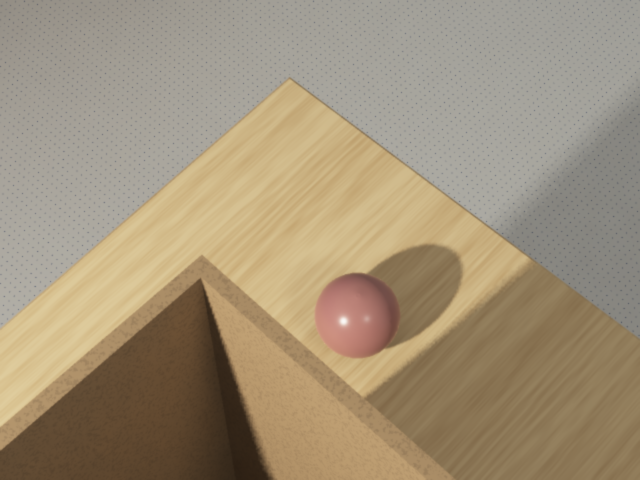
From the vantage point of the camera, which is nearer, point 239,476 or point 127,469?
point 127,469

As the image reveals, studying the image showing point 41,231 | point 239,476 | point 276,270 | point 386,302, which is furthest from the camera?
point 41,231

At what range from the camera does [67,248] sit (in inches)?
64.15

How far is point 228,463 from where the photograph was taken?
1.833 ft

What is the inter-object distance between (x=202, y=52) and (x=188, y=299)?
4.499 ft

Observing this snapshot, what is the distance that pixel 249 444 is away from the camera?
521mm

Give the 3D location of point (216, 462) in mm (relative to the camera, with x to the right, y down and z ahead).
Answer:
(-41, 88, 547)

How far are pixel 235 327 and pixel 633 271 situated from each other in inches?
48.71

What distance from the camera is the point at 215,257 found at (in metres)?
0.682

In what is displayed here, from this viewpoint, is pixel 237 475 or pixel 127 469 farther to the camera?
pixel 237 475

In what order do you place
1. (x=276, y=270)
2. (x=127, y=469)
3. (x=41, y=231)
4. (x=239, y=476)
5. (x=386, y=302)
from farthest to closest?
1. (x=41, y=231)
2. (x=276, y=270)
3. (x=386, y=302)
4. (x=239, y=476)
5. (x=127, y=469)

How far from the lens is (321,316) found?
0.632 meters

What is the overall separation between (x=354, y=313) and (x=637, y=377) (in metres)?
0.138

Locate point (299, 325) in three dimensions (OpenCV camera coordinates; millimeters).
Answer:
(-10, 41, 663)

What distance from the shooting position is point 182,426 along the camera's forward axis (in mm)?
494

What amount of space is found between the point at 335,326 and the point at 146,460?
158 millimetres

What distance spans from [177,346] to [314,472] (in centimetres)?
7.1

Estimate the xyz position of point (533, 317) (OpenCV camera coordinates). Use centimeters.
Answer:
(10.2, 3.7, 66.4)

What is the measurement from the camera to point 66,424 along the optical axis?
16.55 inches

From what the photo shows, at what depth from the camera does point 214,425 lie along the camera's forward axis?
0.518 m

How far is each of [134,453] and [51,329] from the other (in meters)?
0.200

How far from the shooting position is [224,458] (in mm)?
551

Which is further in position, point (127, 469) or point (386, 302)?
point (386, 302)
